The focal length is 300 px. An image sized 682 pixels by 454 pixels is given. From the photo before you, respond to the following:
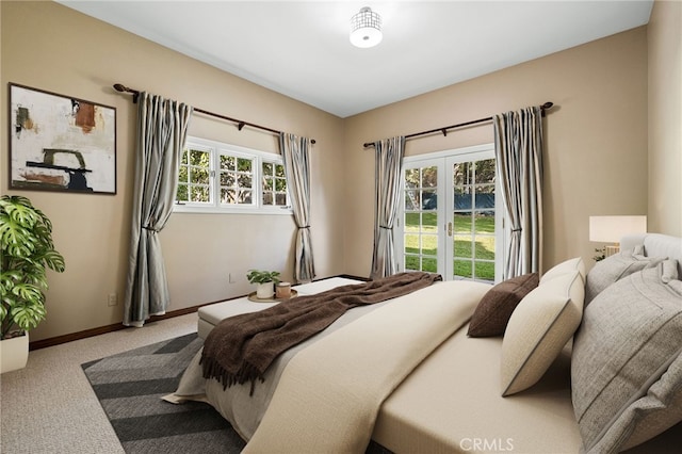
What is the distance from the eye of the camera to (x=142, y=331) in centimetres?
292

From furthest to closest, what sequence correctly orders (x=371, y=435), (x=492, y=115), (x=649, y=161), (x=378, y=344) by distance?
(x=492, y=115), (x=649, y=161), (x=378, y=344), (x=371, y=435)

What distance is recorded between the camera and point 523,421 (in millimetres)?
861

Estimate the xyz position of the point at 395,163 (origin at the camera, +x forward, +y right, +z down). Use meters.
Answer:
(4.64, 0.85, -0.98)

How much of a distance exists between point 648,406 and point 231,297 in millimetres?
3900

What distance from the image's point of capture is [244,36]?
314cm

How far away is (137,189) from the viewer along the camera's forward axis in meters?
3.00

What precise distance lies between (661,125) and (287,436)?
3400 millimetres

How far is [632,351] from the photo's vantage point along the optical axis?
693 millimetres

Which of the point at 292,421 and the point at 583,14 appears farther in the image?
the point at 583,14

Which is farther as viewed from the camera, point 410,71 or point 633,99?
point 410,71

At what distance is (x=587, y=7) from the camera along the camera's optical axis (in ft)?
8.87

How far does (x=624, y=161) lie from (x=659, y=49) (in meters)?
1.00

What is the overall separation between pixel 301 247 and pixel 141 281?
210cm

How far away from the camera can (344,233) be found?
17.9 ft

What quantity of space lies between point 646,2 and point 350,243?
434cm

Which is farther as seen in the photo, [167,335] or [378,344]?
[167,335]

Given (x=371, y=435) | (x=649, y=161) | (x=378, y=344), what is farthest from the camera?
(x=649, y=161)

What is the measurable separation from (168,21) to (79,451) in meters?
3.42

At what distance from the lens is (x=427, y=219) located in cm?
449

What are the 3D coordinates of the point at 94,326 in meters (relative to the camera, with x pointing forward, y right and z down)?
(2.87, -2.34, 0.95)

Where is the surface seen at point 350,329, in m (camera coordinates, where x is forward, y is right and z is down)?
(1.40, 0.04, 0.48)

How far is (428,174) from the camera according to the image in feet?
14.7
